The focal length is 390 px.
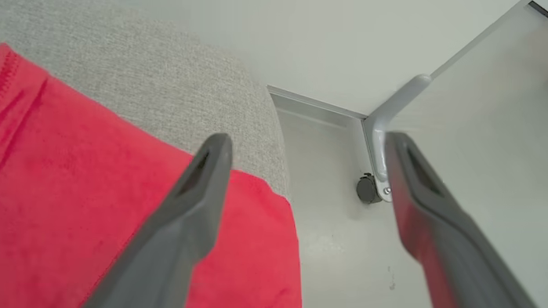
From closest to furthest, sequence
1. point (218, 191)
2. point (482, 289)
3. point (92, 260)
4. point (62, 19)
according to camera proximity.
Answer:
point (482, 289), point (218, 191), point (92, 260), point (62, 19)

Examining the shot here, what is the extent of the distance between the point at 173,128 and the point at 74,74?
0.067 meters

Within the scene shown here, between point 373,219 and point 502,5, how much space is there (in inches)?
19.10

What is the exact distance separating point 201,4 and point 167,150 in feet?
1.434

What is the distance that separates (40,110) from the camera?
17.4 centimetres

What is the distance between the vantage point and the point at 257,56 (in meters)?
0.695

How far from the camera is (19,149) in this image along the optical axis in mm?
167

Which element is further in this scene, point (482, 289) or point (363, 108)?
point (363, 108)

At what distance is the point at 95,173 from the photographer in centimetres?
18.1

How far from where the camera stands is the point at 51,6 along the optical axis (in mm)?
253

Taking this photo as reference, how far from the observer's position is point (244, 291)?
214 mm

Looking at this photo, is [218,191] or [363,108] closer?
[218,191]

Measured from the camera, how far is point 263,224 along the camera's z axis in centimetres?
24.0

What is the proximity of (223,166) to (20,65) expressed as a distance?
132mm

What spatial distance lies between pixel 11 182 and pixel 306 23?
561 mm

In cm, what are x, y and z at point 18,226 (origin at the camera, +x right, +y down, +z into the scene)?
(-9.9, 2.8, 15.7)

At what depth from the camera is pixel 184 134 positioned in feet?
0.851

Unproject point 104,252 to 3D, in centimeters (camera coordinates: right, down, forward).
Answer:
(-7.1, 4.1, 17.2)

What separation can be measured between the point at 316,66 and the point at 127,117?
54.9cm

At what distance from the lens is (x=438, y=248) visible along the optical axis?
0.076m

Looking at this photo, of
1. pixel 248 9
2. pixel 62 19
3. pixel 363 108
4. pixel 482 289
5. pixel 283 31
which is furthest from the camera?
pixel 363 108

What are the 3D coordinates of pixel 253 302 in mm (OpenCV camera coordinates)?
(-10, 78, 216)

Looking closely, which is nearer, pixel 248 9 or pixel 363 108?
pixel 248 9
